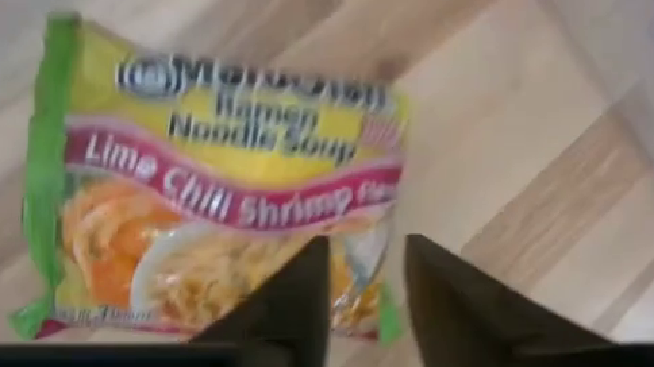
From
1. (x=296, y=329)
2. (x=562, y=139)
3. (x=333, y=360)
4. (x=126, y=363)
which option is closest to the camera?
(x=126, y=363)

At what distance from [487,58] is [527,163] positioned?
0.060m

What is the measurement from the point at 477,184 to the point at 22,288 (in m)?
0.212

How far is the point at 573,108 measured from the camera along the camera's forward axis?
237 millimetres

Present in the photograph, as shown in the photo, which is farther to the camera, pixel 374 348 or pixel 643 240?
pixel 643 240

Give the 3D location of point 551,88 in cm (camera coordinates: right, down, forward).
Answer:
(12.2, -5.2, 23.3)

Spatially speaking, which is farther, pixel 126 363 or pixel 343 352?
pixel 343 352

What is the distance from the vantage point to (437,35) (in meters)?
0.216

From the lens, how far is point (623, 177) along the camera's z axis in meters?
0.247

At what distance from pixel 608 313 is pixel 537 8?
177 mm

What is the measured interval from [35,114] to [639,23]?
1.006ft

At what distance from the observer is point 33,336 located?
0.179 metres

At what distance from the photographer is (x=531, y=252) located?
235 mm

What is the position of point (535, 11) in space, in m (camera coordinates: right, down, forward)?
(0.111, -0.092, 0.228)

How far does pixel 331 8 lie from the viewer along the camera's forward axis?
203mm

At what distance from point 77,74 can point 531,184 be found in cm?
21.8

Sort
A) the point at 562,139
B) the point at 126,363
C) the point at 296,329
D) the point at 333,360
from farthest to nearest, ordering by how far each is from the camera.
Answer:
the point at 562,139 → the point at 333,360 → the point at 296,329 → the point at 126,363

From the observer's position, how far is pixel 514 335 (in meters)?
0.060

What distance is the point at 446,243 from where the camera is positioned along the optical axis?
0.732ft

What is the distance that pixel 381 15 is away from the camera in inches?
8.22

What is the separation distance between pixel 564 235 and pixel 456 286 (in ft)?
0.645

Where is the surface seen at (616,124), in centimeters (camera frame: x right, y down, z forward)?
(16.5, -3.3, 24.4)

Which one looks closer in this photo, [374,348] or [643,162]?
[374,348]
